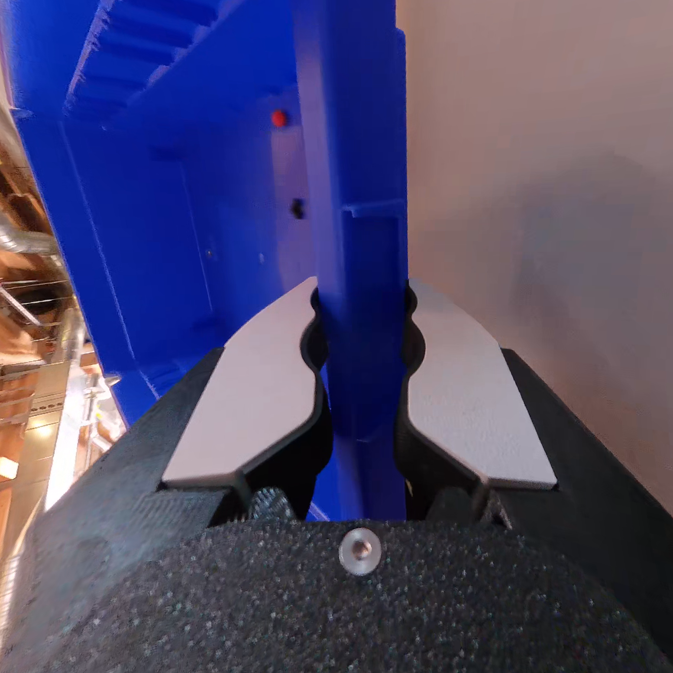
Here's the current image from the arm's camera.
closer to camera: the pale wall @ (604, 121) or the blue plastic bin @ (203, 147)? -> The pale wall is nearer.
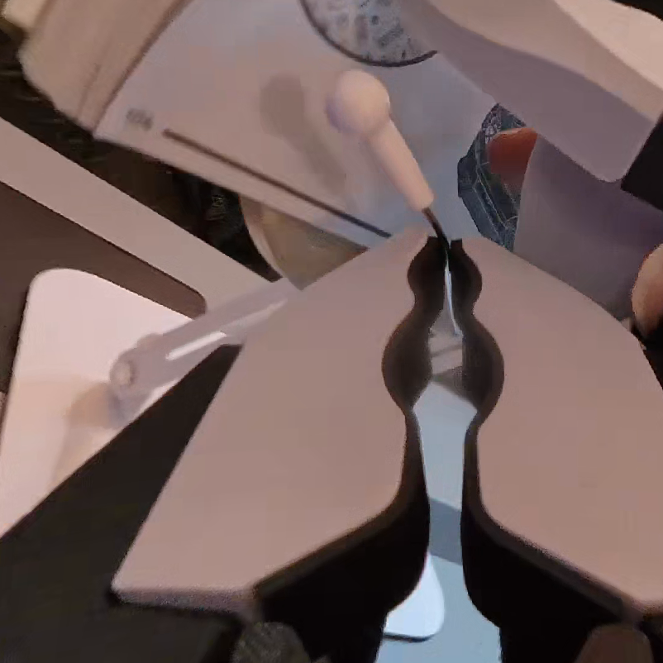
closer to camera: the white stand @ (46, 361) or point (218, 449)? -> Point (218, 449) is nearer.
